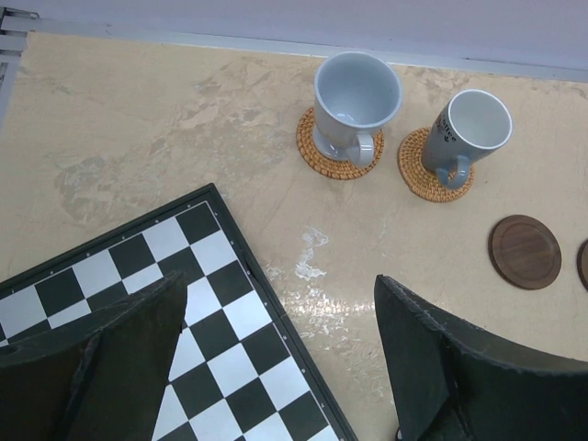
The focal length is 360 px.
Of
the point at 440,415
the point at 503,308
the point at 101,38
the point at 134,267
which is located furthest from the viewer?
the point at 101,38

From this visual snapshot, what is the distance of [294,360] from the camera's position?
34.1 centimetres

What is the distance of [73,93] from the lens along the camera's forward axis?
1.368 feet

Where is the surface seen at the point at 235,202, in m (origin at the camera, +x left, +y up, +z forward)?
(0.072, 0.023, 0.401)

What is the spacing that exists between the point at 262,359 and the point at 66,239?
0.24 meters

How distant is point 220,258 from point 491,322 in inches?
12.04

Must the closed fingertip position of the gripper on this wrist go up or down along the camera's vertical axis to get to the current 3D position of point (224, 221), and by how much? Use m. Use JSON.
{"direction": "up", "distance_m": 0.026}

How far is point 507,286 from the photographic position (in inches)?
16.14

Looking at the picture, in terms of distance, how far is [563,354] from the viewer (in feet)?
1.29

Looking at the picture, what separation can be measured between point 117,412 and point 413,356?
3.12 inches

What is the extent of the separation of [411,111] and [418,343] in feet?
1.39

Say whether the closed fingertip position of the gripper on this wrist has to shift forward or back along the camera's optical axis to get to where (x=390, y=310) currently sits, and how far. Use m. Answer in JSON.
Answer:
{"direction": "back", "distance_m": 0.025}

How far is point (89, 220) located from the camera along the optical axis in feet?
1.23

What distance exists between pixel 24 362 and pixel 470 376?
8.1cm

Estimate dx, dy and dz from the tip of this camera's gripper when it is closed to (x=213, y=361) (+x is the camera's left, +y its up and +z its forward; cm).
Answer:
(7.2, -10.4, 18.4)

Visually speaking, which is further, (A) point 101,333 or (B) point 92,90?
(B) point 92,90

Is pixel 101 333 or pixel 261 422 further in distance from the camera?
pixel 261 422

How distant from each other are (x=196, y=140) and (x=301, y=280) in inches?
8.01

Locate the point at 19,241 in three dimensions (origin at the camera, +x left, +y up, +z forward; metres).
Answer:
(0.286, -0.018, 0.361)

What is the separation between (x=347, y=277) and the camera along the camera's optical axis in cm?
39.1

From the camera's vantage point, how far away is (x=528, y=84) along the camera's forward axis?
500 mm

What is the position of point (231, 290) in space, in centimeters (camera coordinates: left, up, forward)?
(6.7, -6.6, 35.3)

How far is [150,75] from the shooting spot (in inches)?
17.15

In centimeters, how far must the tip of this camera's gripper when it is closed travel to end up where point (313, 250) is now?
24.9

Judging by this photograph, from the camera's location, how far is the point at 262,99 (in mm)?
443

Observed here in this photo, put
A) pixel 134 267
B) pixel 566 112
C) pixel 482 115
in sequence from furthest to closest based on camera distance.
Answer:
pixel 566 112 > pixel 482 115 > pixel 134 267

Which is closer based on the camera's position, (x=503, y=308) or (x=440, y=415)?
(x=440, y=415)
